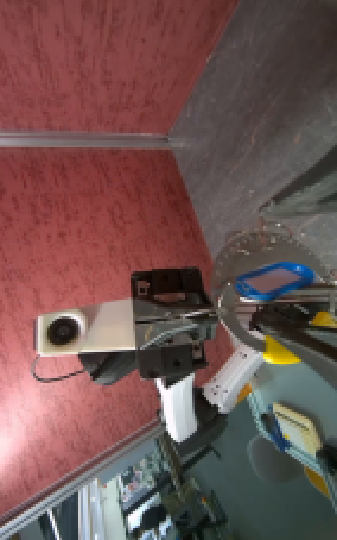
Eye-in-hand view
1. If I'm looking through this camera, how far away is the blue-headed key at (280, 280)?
~9.7 centimetres
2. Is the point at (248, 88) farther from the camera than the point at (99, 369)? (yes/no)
yes
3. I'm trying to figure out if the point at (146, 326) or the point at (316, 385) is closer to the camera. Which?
the point at (146, 326)
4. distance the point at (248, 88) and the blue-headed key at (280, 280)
~61.8 centimetres
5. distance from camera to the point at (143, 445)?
~59.4 centimetres
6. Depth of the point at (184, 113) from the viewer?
~67.3 centimetres
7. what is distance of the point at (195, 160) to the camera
~69.0 centimetres
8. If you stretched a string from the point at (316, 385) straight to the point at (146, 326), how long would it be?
~63.6 centimetres
